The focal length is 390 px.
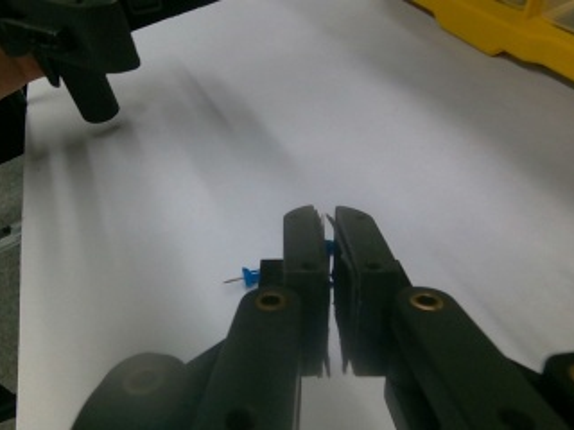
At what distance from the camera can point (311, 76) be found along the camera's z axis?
263 mm

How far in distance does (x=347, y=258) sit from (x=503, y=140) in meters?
0.160

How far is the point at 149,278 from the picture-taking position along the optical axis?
0.604 feet

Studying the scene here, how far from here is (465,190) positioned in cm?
18.4

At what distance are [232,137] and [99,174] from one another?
0.084 m

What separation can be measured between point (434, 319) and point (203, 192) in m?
0.167

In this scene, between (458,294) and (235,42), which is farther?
(235,42)

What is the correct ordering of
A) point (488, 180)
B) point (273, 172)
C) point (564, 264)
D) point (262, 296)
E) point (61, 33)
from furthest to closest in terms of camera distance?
point (273, 172), point (488, 180), point (564, 264), point (61, 33), point (262, 296)

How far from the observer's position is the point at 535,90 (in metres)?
0.217

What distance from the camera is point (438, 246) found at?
0.169 m

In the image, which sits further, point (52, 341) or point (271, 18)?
point (271, 18)

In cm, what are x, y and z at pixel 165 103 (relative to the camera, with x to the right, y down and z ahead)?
(-8.5, -7.9, 27.3)

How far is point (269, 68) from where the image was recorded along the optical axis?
0.277m

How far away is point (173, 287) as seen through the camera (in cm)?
17.9

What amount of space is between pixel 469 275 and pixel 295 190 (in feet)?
0.299

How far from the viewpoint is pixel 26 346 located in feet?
0.567

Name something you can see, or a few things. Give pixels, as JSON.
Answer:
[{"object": "small blue pushpin", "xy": [329, 246]}]

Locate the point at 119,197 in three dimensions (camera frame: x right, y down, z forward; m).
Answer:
(-0.095, -0.010, 0.222)
